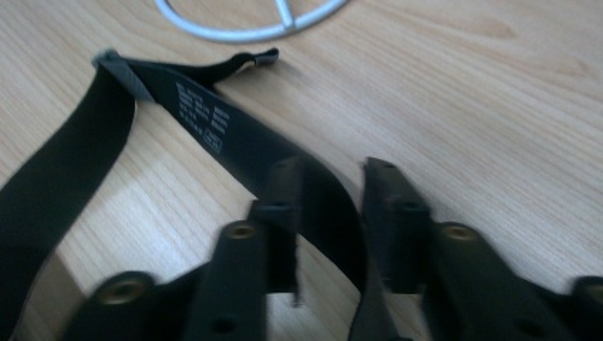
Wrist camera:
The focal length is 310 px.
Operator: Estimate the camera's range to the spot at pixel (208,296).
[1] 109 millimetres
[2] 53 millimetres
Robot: [2]
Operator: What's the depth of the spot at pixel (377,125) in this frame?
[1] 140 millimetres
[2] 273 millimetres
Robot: [1]
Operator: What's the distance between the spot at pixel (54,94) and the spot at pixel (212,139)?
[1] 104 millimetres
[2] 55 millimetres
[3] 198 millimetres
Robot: [1]
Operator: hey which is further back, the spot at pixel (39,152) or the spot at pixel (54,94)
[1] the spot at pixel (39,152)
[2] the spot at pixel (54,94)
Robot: [2]
